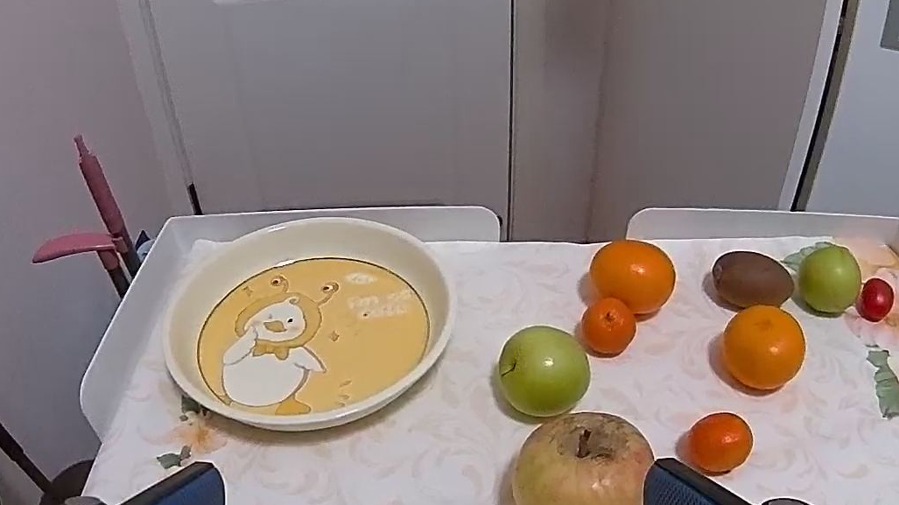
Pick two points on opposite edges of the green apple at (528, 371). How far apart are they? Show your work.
True span ≈ 5.5 cm
Opposite edges: (496, 371), (589, 371)
Apparent span = 589 − 496 = 93 px
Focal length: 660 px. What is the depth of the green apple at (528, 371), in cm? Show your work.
Distance = focal length × true span ÷ apparent span = 660 × 5.5 ÷ 93 = 39.0 cm
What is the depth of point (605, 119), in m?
1.292
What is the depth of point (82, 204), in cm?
109.8
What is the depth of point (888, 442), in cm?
35.6
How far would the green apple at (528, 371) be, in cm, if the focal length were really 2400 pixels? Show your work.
Distance = focal length × true span ÷ apparent span = 2400 × 5.5 ÷ 93 = 141.9 cm
